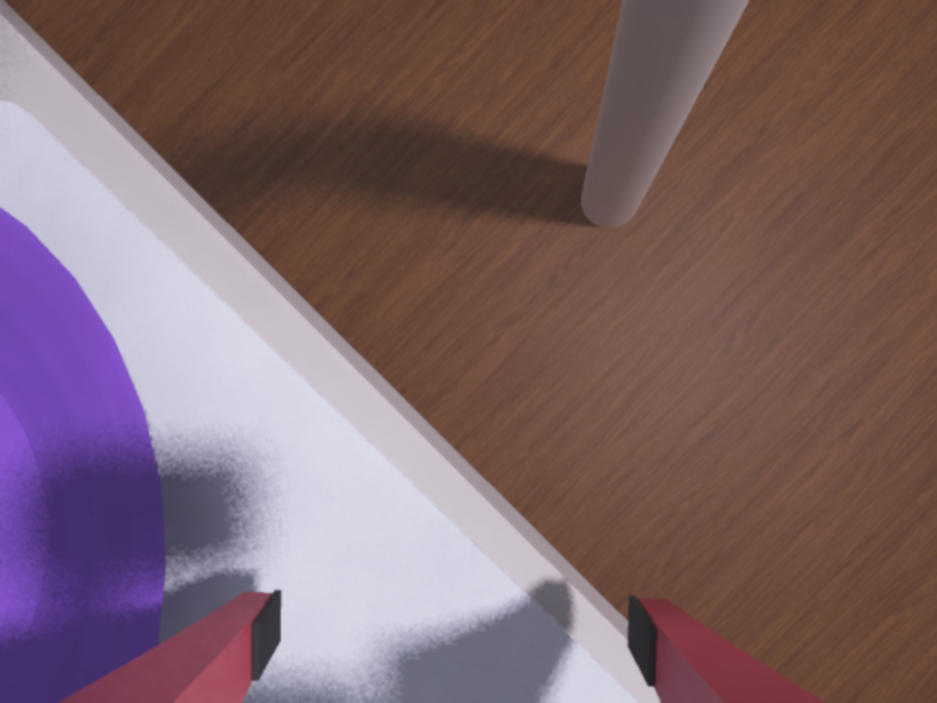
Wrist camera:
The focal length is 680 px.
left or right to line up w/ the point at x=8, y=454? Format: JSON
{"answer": "left"}
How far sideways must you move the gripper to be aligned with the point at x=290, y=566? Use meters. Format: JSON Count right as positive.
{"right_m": -0.043}
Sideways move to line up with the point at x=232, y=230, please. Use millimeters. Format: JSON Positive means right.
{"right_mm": -68}
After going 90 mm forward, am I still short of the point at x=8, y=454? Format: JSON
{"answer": false}
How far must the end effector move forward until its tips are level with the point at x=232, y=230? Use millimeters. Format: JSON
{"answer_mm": 75}
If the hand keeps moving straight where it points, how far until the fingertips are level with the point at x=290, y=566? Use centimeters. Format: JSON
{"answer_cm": 3.9}
